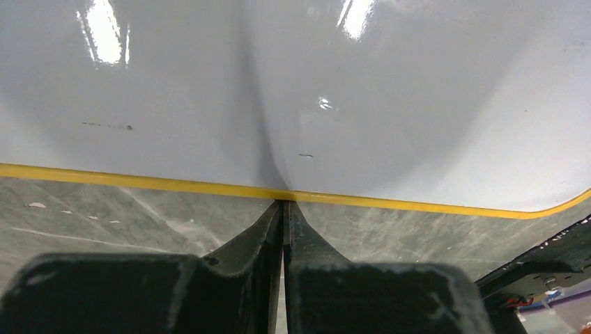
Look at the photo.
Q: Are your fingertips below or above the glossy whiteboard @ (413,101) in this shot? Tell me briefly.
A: The fingertips appear below the glossy whiteboard @ (413,101) in the shot.
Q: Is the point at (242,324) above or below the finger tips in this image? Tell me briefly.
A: In the image, the point at (242,324) is below the finger tips.
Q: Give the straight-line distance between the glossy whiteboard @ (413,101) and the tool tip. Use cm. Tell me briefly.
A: Something like 7.6 centimeters.
